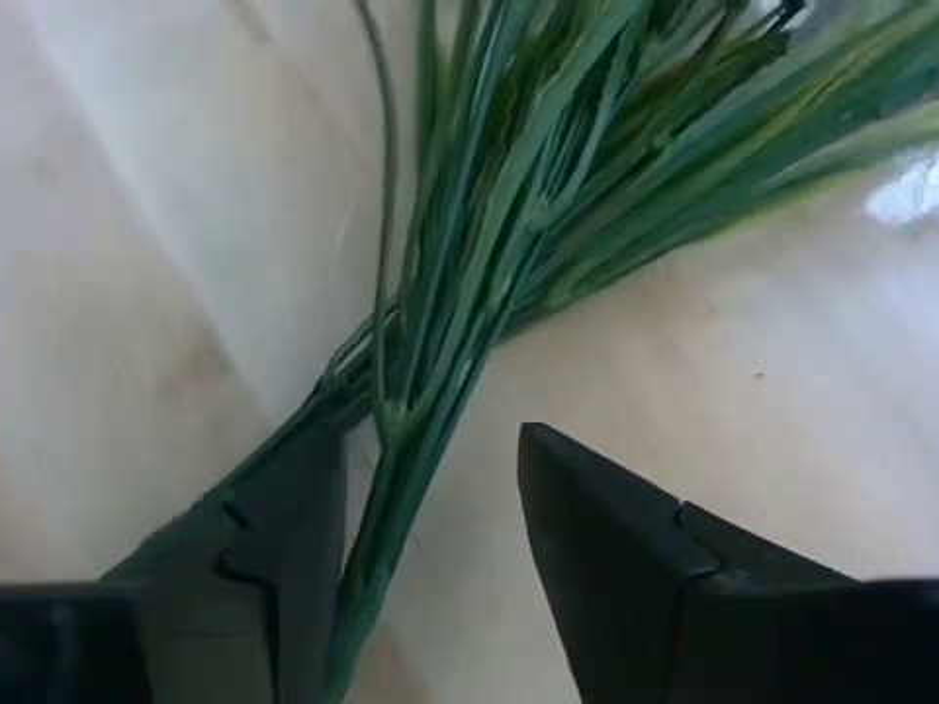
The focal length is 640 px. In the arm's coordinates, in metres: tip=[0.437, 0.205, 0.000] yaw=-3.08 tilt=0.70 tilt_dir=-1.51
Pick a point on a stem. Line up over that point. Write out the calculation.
Stem: at (360, 558)
Going straight down, the gripper lands at: (446, 461)
Gap right in the picture ≈ -0.015 m
Gap up in the picture ≈ -0.017 m
Picture right, in the arm's axes = (cos(yaw), sin(yaw)) = (cos(-3.08), sin(-3.08)) = (-0.998, -0.062)
Picture up, in the arm's axes = (-sin(yaw), cos(yaw)) = (0.062, -0.998)
Move = gap right × picture right + gap up × picture up = -0.015 × (-0.998, -0.062) + (-0.017) × (0.062, -0.998) = (0.014, 0.018) m
Target = tip + move = (0.437, 0.205) + (0.014, 0.018) = (0.451, 0.223) m
Distance to move = √(0.014² + 0.018²) = 0.023 m
Already lined up (within 0.02 m)? 0.023 ≥ 0.02, so no
